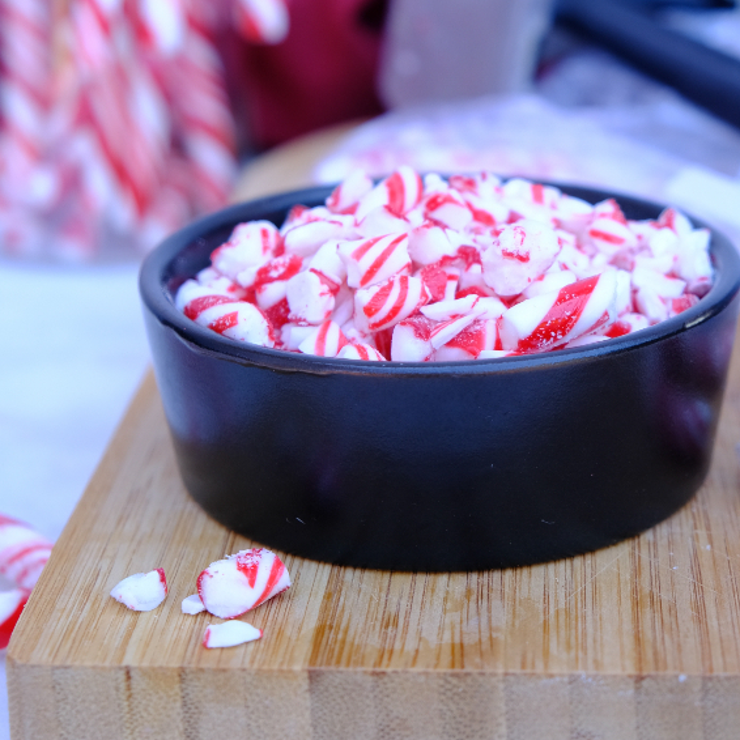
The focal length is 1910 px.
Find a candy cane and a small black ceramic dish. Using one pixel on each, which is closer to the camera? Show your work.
Candy cane: at (204, 115), depth ≈ 49.7 cm
Small black ceramic dish: at (439, 426), depth ≈ 29.9 cm
Compare the depths: 29.9 < 49.7
Answer: small black ceramic dish
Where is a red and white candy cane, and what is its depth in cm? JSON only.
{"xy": [113, 75], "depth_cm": 47.9}
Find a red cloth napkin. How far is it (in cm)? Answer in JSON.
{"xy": [322, 26], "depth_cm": 52.0}
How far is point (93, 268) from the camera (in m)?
0.466
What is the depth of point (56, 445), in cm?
37.7
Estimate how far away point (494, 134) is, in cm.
46.1
